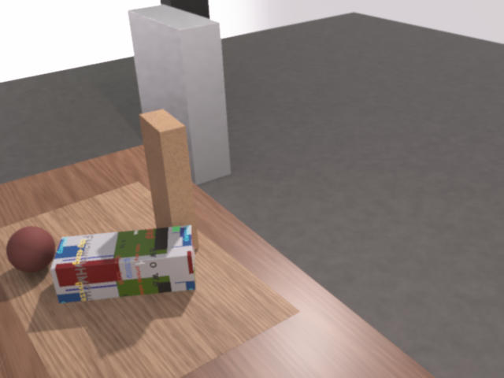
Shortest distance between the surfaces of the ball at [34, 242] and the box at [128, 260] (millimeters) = 18
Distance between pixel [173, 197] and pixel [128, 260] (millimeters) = 112
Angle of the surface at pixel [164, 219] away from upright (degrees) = 0
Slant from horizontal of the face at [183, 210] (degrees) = 90
